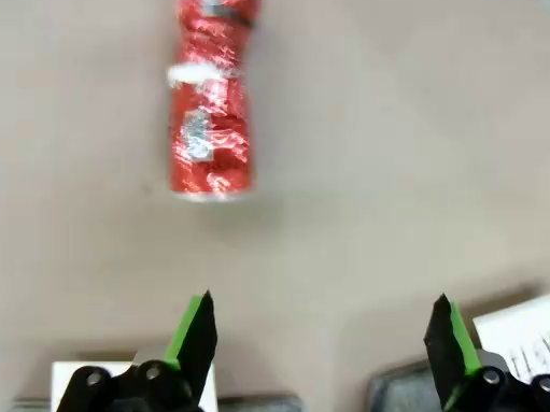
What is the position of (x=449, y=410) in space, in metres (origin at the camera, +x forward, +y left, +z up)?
(0.079, -0.042, -0.050)

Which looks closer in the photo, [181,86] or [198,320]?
[198,320]

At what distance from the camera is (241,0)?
0.186m

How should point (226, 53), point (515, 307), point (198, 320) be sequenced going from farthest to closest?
point (515, 307)
point (226, 53)
point (198, 320)

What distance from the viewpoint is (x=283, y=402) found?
0.275 m

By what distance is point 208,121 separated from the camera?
0.189 metres

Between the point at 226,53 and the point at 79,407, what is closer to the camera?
the point at 79,407

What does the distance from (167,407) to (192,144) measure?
0.437ft

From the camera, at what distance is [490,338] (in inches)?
11.43

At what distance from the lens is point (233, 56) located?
0.624 ft

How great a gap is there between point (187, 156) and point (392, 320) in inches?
8.37

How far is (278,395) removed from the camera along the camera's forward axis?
27.5 cm

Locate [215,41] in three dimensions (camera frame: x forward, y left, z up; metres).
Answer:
(0.185, 0.030, 0.083)

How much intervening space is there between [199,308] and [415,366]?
0.262 meters

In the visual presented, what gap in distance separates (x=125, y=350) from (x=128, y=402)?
0.556 ft

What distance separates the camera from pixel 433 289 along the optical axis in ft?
1.019

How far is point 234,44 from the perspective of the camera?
0.622ft

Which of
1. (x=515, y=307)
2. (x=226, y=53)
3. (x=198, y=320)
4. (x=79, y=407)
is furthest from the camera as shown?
(x=515, y=307)

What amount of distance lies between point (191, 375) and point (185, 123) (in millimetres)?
126

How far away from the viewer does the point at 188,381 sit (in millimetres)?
104

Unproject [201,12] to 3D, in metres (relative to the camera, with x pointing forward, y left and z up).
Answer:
(0.181, 0.038, 0.099)

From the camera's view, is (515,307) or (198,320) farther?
(515,307)
